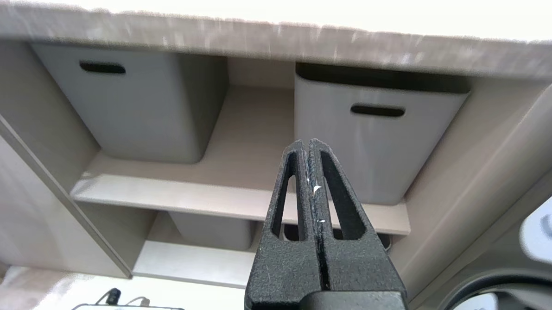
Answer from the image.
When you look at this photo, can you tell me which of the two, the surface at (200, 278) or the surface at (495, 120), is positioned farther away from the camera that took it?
The surface at (200, 278)

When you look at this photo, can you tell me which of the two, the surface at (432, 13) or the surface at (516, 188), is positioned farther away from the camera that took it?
The surface at (516, 188)

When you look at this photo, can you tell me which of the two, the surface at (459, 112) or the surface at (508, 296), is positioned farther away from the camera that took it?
The surface at (459, 112)

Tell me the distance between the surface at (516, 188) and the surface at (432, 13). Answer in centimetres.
26.3 centimeters

